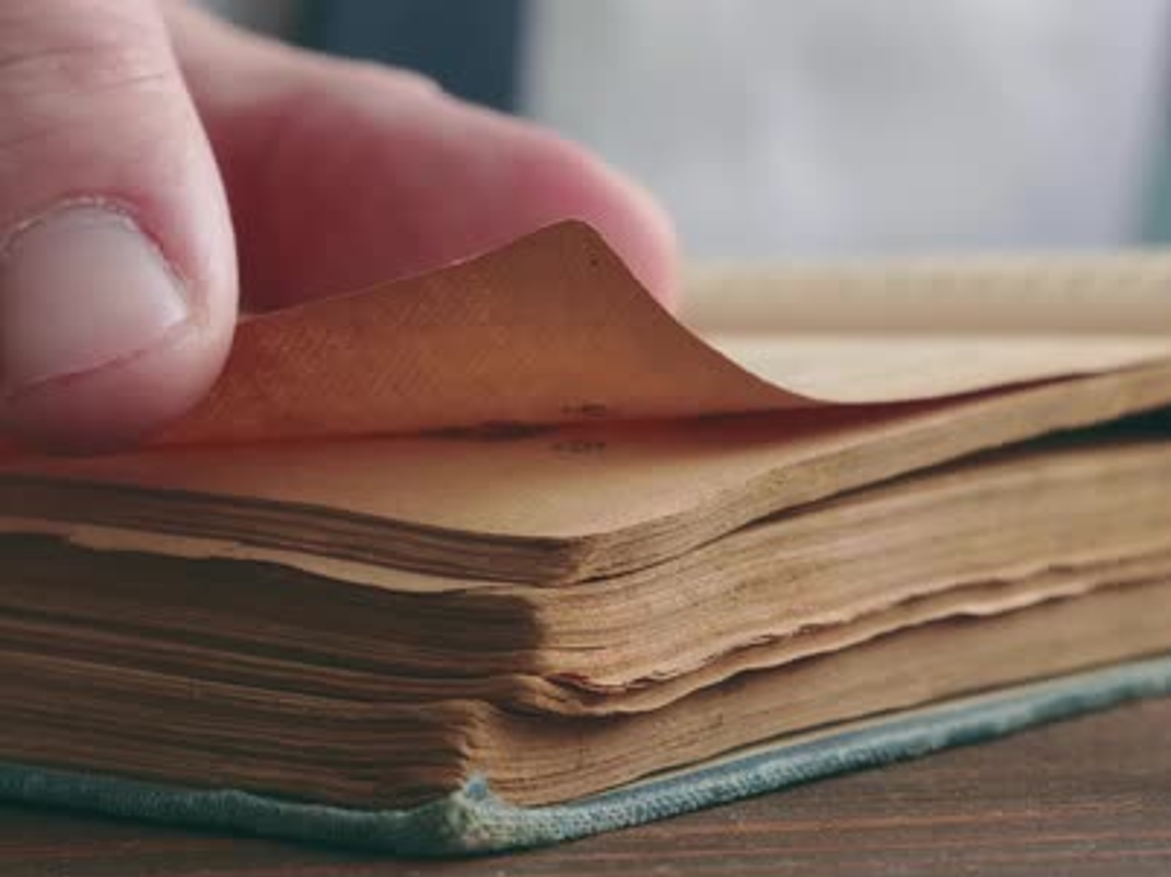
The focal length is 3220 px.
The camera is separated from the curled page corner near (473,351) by 27 centimetres.
